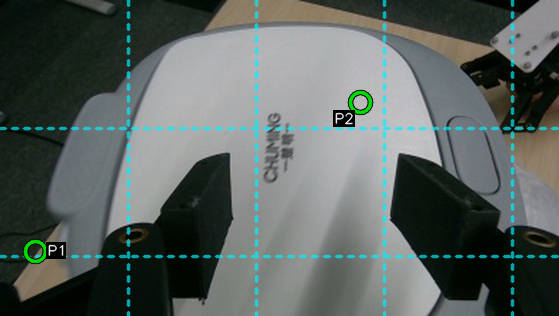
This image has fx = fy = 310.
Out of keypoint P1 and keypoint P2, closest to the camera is keypoint P2.
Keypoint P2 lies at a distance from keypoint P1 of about 53.2 inches.
